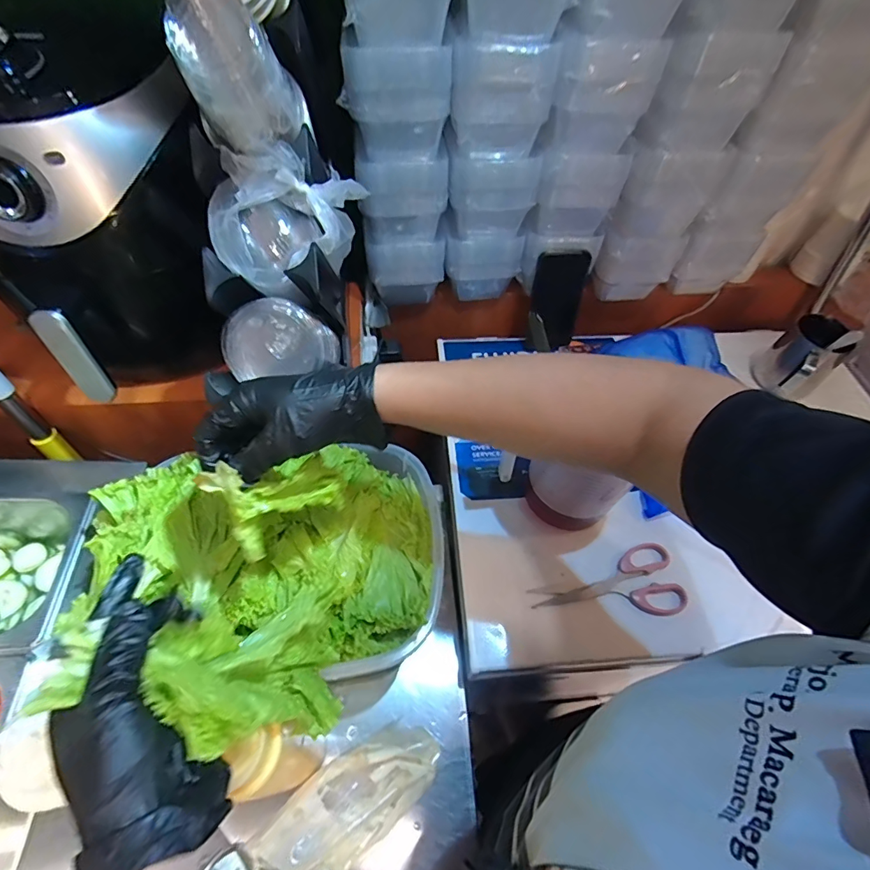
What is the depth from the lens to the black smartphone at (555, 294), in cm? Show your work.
Edges: (566, 251), (544, 352)
True span across the line of sight ≈ 16.9 cm
Apparent span = √((566 - 544)² + (352 - 251)²) = 103 px
Focal length ≈ 460 px
Depth = focal length · true span / apparent span = 460 · 16.9 / 103 = 75.5 cm
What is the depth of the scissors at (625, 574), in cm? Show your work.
Edges: (528, 592), (688, 602)
True span across the line of sight ≈ 19.5 cm
Apparent span = √((688 - 528)² + (602 - 592)²) = 160 px
Depth = focal length · true span / apparent span = 460 · 19.5 / 160 = 56.1 cm
